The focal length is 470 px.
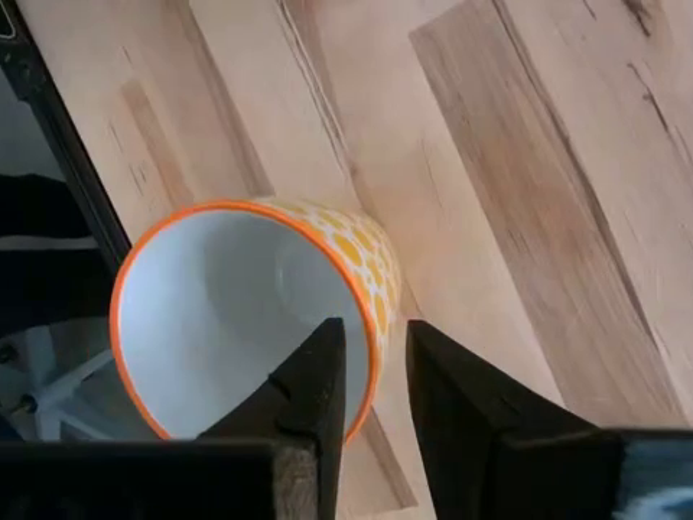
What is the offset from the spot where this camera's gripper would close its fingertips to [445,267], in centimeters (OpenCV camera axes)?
(3.9, -1.5, 11.0)

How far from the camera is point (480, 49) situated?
0.198 meters

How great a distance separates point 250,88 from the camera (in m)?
0.227

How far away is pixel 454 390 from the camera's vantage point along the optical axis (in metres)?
0.073

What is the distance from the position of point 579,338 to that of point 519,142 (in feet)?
0.298

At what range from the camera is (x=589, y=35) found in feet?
0.612

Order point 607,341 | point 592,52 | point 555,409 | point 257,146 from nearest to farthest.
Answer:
1. point 555,409
2. point 592,52
3. point 607,341
4. point 257,146

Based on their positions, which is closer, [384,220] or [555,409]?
[555,409]

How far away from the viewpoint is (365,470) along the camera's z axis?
0.252 meters

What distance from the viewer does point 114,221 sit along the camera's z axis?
26.1 cm

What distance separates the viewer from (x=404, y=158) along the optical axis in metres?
0.214

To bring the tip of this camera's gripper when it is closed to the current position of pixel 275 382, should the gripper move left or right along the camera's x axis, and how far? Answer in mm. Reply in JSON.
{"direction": "left", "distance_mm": 19}

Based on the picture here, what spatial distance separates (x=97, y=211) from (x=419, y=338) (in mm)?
235

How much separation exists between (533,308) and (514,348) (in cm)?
2.1

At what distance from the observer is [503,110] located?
7.88 inches

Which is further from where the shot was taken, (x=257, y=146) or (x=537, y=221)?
(x=257, y=146)

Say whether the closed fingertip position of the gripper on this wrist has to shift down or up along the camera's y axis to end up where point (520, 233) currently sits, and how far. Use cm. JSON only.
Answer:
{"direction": "up", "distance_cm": 3.1}

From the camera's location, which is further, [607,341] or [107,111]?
[107,111]

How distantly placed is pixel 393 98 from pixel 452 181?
4.5 cm

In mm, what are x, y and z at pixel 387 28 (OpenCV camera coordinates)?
(18, -101, 205)

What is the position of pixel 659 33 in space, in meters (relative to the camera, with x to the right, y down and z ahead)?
(0.119, -0.086, 0.181)

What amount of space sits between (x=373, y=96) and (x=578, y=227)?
10.6 cm

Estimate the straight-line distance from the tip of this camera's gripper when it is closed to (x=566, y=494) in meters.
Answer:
0.065

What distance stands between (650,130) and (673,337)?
0.087m

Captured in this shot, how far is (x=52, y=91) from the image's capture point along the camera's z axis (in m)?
0.255

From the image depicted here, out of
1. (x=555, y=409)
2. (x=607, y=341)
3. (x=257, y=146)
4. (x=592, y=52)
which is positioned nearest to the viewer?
(x=555, y=409)

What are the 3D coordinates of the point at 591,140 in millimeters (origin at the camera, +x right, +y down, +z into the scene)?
(100, -49, 194)
